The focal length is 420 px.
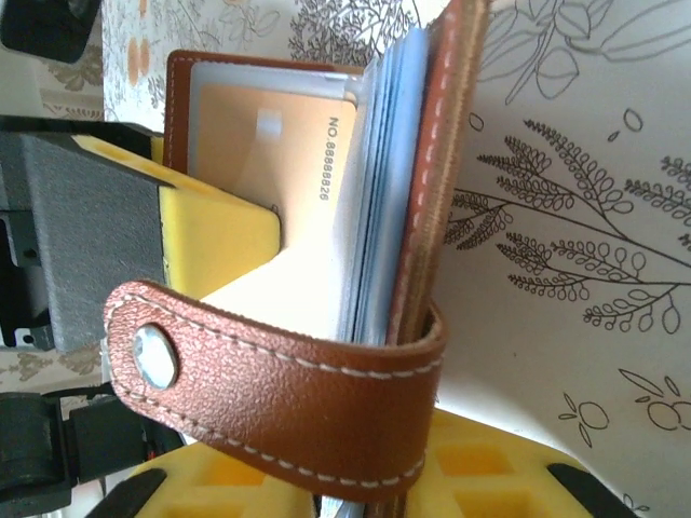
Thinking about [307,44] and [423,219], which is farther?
[307,44]

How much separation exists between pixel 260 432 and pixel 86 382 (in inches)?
29.53

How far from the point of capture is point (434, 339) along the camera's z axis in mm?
55

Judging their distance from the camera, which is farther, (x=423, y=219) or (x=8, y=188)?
(x=8, y=188)

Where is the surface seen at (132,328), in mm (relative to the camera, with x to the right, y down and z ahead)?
(-31, 10, 60)

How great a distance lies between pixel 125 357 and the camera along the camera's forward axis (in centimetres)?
6.2

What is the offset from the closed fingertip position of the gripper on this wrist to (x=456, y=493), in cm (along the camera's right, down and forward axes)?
(1.3, -0.4, -3.7)

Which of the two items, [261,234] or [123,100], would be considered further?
[123,100]

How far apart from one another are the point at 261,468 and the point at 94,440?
1.210 ft

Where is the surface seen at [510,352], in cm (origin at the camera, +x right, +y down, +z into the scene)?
(3.9, 2.3, 10.1)

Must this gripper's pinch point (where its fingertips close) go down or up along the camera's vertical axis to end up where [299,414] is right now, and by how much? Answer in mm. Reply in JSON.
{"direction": "up", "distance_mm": 16}

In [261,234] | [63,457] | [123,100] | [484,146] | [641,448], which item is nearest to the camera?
[641,448]

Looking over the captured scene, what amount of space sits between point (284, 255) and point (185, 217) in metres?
0.035

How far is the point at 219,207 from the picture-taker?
0.378ft

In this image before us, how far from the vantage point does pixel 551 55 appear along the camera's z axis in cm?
8.8

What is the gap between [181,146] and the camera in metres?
0.140

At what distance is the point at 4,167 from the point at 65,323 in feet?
0.143

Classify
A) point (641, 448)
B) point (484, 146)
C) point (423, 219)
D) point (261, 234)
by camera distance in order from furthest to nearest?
point (261, 234) → point (484, 146) → point (641, 448) → point (423, 219)

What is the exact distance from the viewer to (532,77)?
91 mm

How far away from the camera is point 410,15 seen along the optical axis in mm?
117

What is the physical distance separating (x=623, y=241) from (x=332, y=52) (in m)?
0.111

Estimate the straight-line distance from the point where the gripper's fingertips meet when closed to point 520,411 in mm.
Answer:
41

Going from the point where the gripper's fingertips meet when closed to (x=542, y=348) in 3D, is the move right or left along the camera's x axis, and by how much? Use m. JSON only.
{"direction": "right", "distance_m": 0.043}

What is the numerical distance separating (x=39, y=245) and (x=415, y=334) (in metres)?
0.105

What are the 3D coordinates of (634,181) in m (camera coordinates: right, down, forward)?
(0.053, -0.014, 0.078)

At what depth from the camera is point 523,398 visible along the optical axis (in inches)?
3.91

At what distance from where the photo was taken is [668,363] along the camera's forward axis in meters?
0.076
